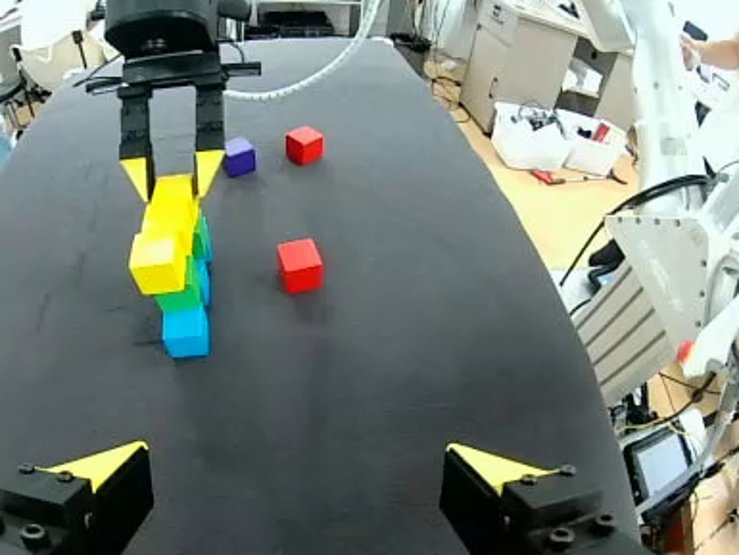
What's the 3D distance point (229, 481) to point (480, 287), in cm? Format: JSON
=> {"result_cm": 27.3}
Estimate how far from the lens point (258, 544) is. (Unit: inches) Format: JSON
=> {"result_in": 8.4}
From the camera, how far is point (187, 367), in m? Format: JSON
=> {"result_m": 0.281}
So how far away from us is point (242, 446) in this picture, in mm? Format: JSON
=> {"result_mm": 253}
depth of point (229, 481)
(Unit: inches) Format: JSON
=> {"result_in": 9.3}
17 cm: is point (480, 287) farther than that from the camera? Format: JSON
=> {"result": true}
